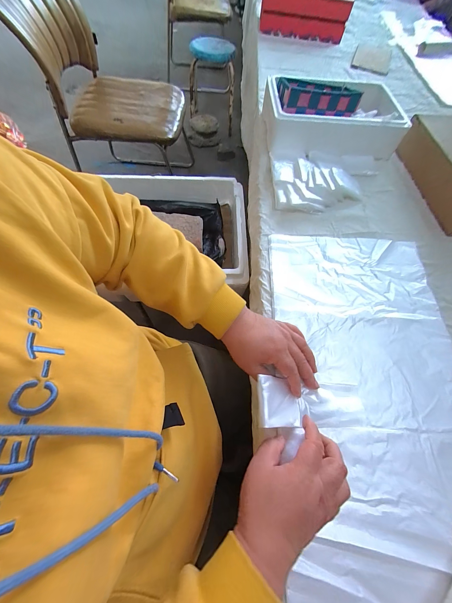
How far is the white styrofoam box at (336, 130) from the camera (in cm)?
58.5
